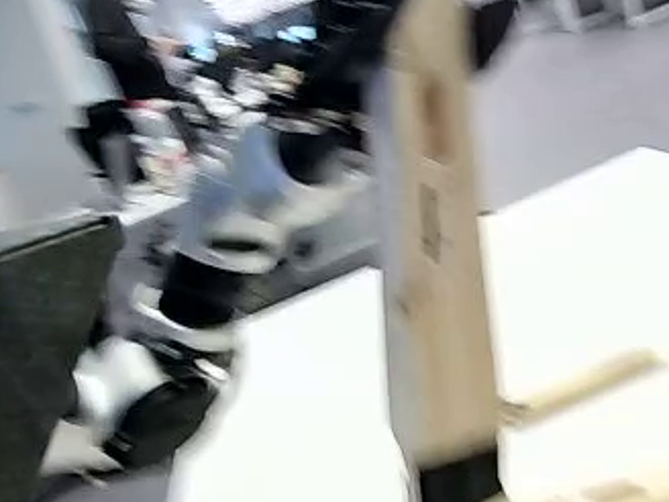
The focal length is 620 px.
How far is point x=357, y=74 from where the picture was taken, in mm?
I'd say 296 mm.
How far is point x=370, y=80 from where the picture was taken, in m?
Close to 0.296 m.
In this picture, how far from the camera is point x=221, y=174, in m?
Approximately 0.345 m.
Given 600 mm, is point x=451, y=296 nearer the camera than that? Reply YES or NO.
YES.
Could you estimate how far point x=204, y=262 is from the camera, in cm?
I'd estimate 35.8 cm.
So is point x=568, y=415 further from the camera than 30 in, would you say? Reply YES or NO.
NO.
